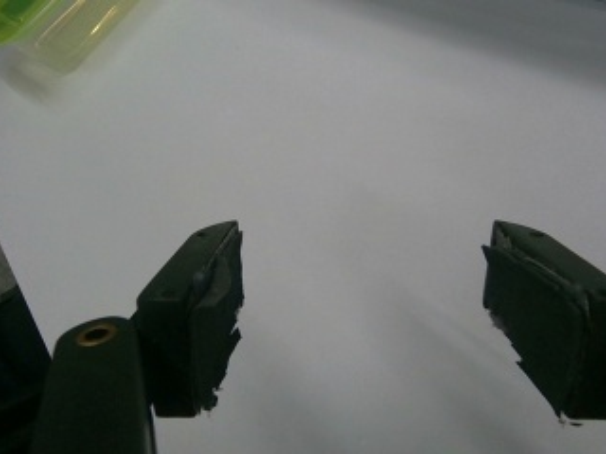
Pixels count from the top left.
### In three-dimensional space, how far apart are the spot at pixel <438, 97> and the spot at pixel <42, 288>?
~24.8 centimetres

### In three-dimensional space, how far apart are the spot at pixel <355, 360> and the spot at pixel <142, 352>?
~10.8 centimetres

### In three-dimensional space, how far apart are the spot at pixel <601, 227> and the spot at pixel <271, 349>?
~13.9 centimetres

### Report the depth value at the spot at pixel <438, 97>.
~20.0 centimetres

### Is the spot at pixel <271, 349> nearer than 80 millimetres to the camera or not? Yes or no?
no

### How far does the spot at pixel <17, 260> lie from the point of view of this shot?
~27.2 centimetres

